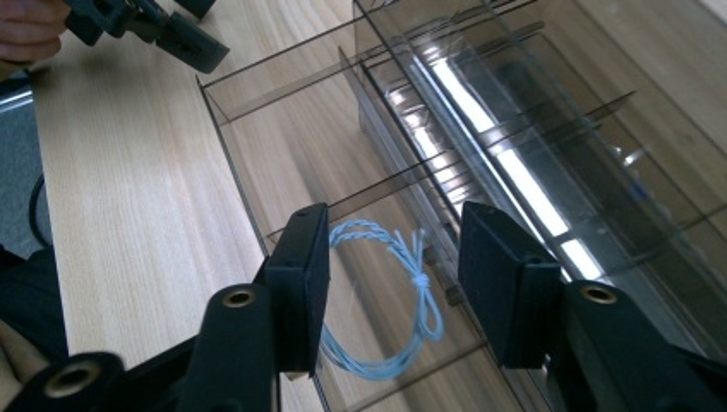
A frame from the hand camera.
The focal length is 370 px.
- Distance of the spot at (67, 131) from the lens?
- 27 cm
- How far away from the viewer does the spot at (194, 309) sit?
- 22 cm
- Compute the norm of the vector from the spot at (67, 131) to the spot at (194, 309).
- 17 cm
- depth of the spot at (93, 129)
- 27 cm
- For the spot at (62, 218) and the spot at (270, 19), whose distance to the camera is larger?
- the spot at (270, 19)
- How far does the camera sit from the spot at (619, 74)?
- 21 cm
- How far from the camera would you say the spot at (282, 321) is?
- 7 cm
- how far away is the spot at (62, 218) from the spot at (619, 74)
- 35 cm
